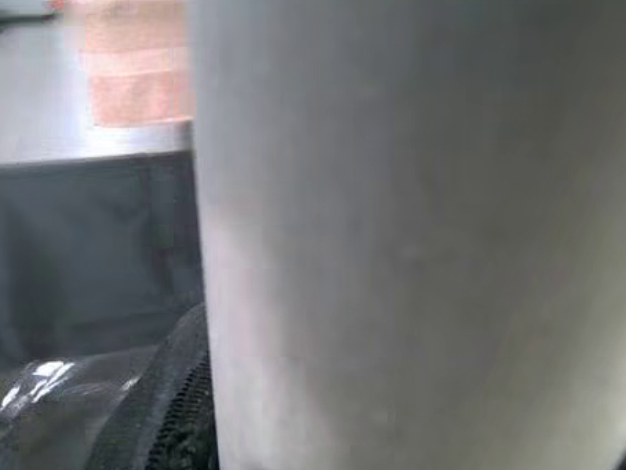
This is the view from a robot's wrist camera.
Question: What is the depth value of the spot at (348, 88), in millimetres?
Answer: 41 mm

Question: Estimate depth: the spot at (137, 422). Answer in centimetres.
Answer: 6.2 cm

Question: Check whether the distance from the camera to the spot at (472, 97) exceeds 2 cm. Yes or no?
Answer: yes

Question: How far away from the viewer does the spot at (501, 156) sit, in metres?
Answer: 0.041 m

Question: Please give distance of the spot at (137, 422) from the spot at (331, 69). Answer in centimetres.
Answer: 4.5 cm

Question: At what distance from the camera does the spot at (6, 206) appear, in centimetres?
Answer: 35.7 cm

